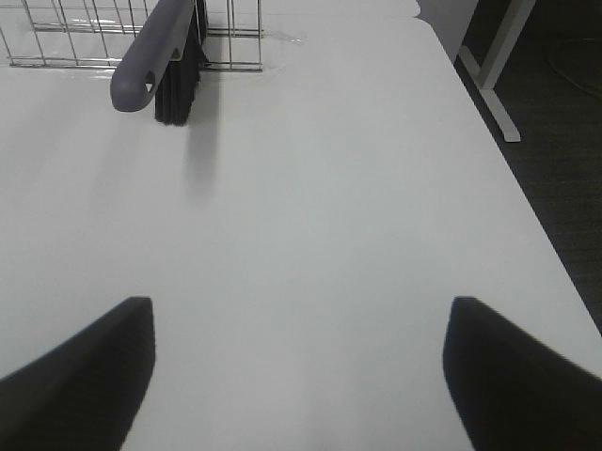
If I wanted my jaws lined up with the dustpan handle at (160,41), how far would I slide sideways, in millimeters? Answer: 109 left
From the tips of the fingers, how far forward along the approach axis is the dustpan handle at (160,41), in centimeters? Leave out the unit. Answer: 31.5
